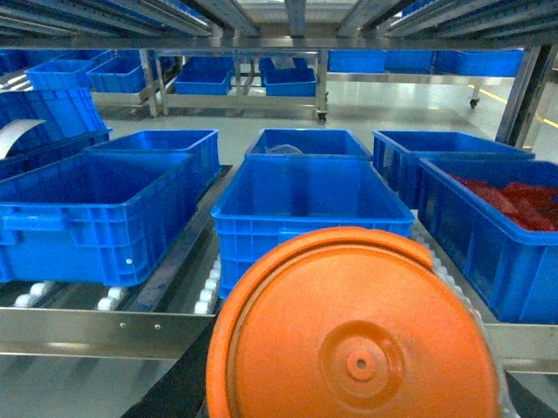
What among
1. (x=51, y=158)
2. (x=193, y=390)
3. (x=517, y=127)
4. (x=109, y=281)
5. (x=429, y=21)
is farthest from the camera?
(x=517, y=127)

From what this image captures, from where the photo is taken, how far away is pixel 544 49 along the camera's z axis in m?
1.127

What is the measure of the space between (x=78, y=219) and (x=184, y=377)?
0.610 metres

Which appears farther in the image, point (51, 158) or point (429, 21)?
point (51, 158)

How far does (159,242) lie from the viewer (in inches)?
28.60

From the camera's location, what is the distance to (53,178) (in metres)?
0.839

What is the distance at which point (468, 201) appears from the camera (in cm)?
65.6

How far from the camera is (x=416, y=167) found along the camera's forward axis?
3.149 feet

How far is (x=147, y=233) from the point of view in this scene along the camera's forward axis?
0.664 m

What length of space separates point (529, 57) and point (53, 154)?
1578mm

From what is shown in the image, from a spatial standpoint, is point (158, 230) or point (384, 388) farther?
point (158, 230)

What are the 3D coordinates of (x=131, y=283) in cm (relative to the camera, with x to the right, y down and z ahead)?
(-27.9, 12.3, 63.2)

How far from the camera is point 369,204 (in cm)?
83.1

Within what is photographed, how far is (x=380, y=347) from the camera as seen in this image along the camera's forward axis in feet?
0.250

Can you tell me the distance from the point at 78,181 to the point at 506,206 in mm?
1066

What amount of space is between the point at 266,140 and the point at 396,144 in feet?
1.693

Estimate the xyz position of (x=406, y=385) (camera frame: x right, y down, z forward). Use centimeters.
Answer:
(2.6, 3.6, 7.4)
